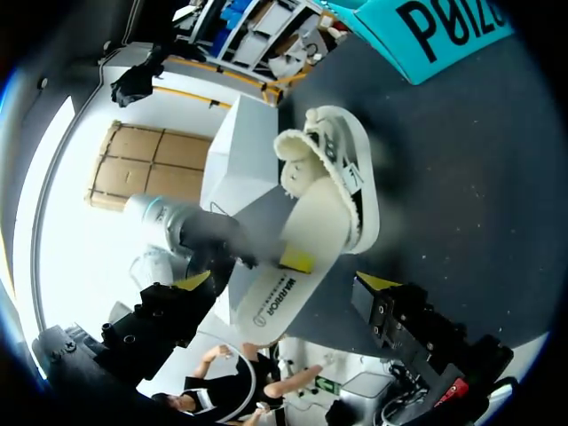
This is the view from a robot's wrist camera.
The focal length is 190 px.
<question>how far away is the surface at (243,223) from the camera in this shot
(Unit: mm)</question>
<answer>645 mm</answer>
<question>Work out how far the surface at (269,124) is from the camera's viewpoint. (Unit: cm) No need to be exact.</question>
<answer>53 cm</answer>
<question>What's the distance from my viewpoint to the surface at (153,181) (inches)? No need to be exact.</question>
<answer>49 in</answer>
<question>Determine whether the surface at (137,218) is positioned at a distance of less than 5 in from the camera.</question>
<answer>no</answer>
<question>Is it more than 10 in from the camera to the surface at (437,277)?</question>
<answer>no</answer>
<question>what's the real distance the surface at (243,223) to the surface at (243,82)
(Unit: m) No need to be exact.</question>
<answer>2.10 m</answer>
